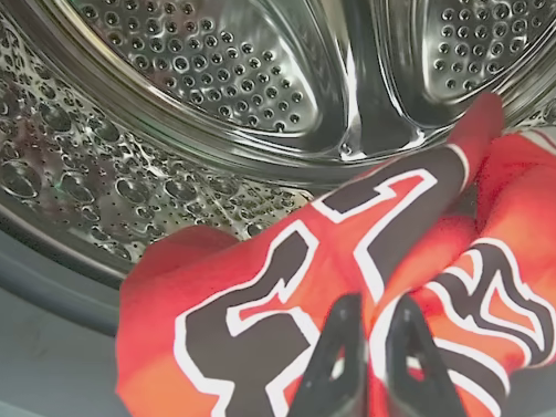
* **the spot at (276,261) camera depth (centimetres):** 11.0
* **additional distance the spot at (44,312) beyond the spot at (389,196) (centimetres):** 7.9
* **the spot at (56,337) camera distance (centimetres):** 18.2
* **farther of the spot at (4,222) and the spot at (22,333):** spot at (4,222)
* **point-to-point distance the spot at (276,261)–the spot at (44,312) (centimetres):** 11.0
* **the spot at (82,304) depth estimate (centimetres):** 20.1
